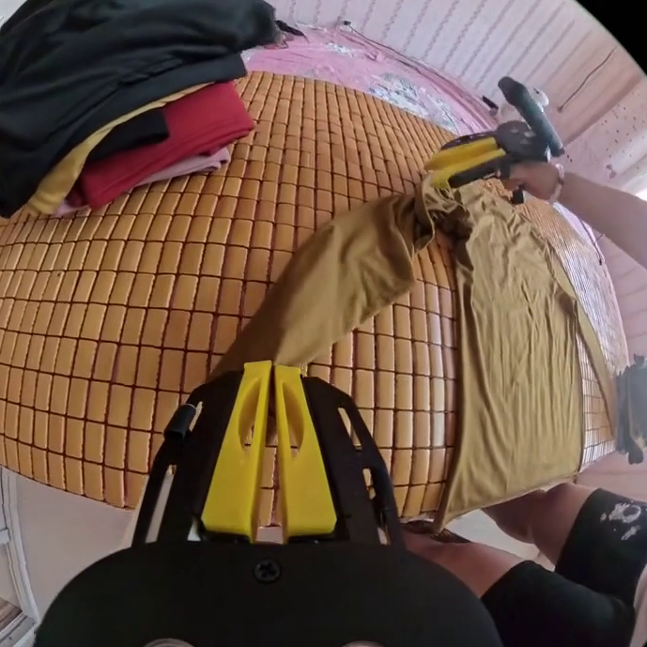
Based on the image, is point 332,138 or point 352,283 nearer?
point 352,283

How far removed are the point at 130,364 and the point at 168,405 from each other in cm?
6.8

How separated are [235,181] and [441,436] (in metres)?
0.484

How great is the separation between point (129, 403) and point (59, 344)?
13.1cm

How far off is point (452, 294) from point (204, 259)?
0.382 metres

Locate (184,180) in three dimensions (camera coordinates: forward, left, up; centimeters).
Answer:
(35.0, 20.6, 23.4)

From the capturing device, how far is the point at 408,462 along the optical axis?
12.03 inches

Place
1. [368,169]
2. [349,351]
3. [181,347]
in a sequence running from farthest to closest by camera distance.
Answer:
[368,169], [349,351], [181,347]

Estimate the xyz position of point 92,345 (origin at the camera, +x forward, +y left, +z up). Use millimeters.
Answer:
(234, 271, -16)

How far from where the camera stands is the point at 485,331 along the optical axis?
0.427 m

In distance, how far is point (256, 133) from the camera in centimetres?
43.1

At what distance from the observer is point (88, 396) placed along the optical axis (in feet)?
0.705

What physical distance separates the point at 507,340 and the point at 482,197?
391 millimetres

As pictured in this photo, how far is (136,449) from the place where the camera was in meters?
0.217

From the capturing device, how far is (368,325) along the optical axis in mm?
351

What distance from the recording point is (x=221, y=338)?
287 millimetres

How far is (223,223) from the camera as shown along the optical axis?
0.337 m

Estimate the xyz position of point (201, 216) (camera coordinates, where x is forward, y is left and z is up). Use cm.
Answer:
(33.4, 16.5, 15.7)

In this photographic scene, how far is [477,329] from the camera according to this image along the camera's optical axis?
1.358 ft

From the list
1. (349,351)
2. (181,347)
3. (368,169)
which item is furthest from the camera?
(368,169)

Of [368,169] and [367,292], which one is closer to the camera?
[367,292]

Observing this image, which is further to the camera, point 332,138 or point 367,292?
point 332,138

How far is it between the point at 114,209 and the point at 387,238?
1.355ft
